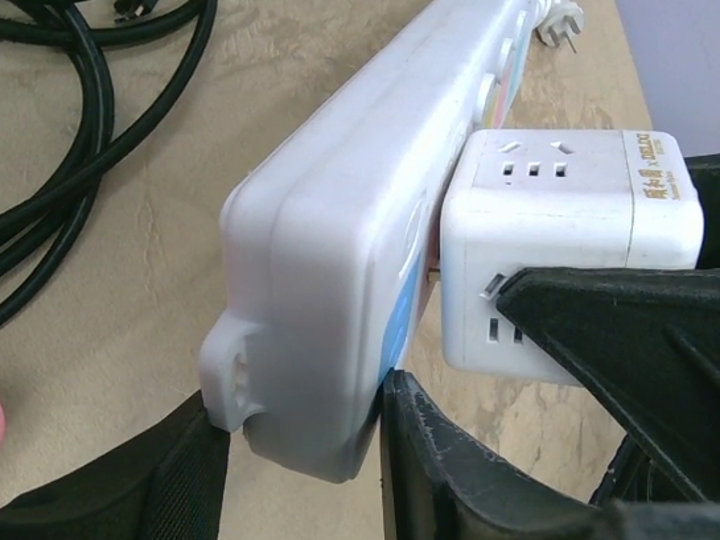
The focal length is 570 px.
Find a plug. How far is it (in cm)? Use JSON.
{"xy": [577, 198], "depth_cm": 12.7}
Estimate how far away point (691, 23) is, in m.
0.518
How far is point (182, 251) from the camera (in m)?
0.223
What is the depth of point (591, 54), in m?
0.462
